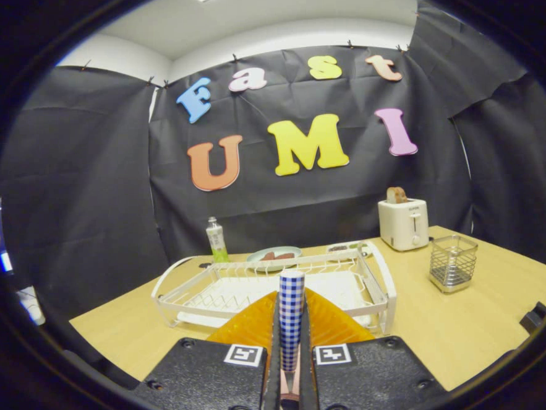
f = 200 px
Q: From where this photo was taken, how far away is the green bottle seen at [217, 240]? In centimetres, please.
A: I'd estimate 66.4 centimetres.
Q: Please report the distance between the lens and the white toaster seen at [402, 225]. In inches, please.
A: About 20.0 inches from the camera.
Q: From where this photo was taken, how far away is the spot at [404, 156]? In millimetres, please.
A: About 797 millimetres.
